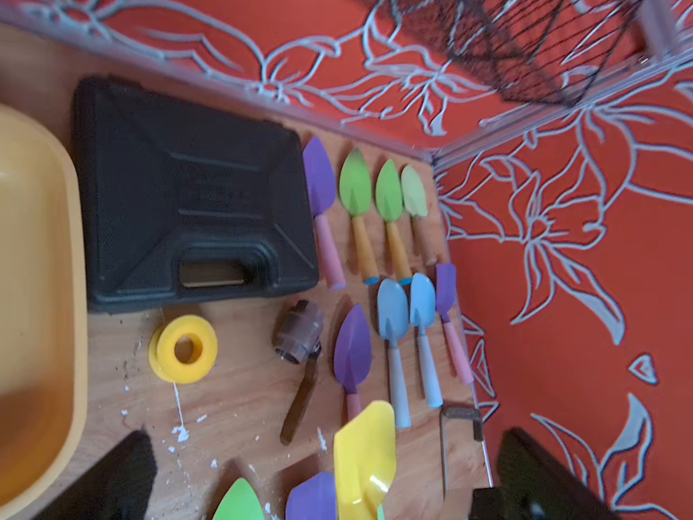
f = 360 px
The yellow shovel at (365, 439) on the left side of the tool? nope
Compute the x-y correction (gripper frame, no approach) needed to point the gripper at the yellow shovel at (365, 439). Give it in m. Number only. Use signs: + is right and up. (0.036, -0.189)
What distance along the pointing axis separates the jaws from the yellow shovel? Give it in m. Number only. 0.140
